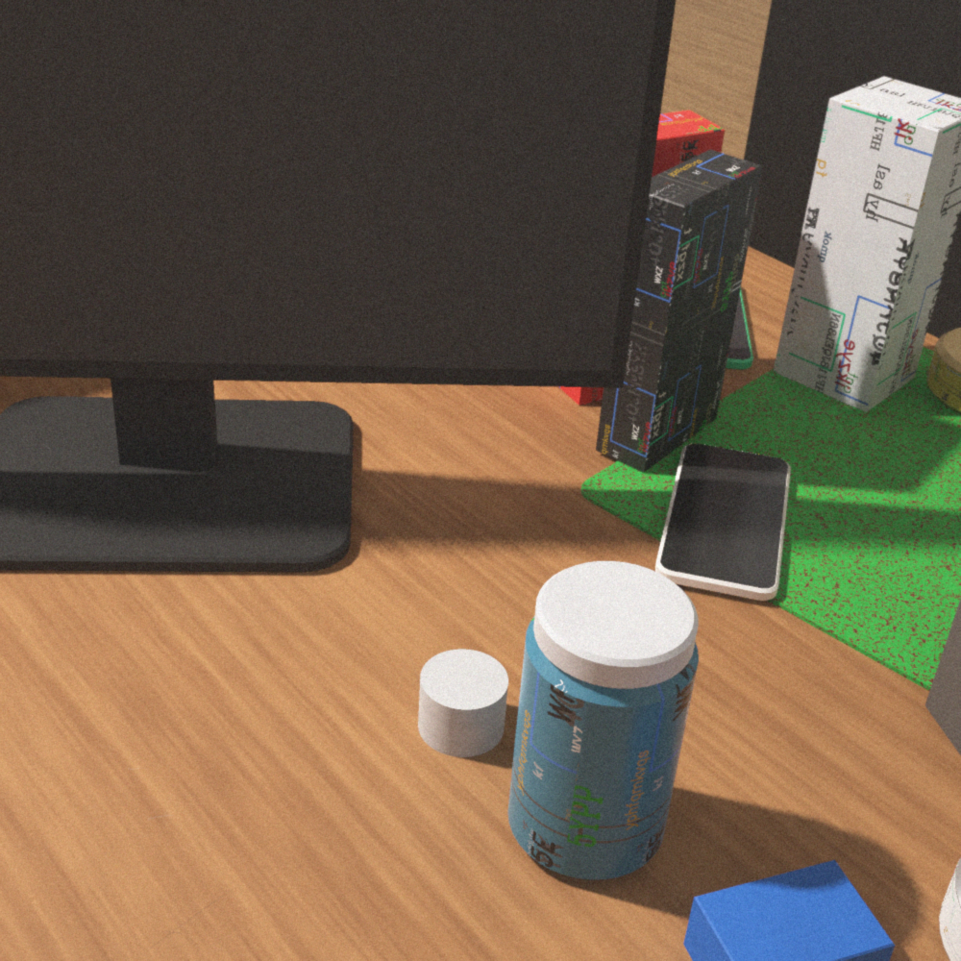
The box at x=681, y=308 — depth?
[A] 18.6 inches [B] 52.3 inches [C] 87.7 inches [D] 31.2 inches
[D]
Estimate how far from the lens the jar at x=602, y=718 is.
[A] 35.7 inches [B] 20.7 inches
[B]
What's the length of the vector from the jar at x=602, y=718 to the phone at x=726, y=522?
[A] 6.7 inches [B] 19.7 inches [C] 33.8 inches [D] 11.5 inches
[D]
